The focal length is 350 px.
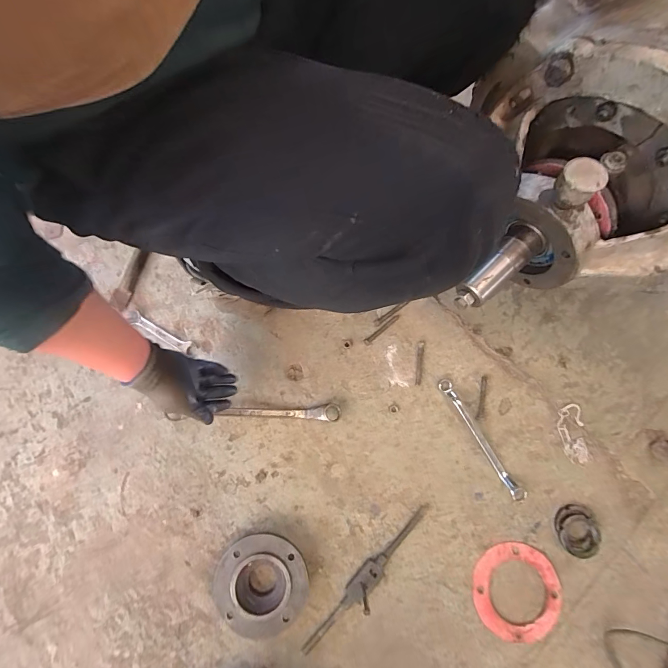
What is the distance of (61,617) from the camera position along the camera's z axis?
1.947ft

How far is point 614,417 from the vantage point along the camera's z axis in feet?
2.216

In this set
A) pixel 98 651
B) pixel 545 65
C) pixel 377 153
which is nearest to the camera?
pixel 377 153

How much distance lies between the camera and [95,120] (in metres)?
0.282

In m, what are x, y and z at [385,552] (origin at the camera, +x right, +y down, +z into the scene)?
(0.091, 0.391, 0.629)

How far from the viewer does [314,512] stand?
2.100 ft

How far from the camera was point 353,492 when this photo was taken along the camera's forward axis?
649 mm

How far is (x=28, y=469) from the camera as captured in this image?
642 mm

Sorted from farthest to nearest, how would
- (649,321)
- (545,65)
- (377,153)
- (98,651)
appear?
(649,321)
(98,651)
(545,65)
(377,153)

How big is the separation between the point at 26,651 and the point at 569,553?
93.6 cm

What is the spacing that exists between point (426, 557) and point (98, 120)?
2.476 feet

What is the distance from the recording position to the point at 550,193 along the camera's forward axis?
0.409 meters

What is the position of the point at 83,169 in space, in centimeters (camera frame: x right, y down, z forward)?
(-22.4, -14.7, 31.4)

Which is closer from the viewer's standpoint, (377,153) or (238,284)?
(377,153)

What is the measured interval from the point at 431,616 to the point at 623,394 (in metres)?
0.540

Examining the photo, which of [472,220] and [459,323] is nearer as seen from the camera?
[472,220]

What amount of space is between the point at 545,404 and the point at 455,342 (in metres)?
0.206

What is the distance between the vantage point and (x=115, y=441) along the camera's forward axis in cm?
65.8

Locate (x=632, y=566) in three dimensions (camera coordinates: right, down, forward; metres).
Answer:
(0.534, 0.415, 0.629)

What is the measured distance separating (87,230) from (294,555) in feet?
1.871

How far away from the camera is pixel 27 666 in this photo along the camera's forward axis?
578mm

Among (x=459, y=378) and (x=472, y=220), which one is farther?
(x=459, y=378)

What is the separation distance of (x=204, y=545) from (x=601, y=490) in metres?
0.732
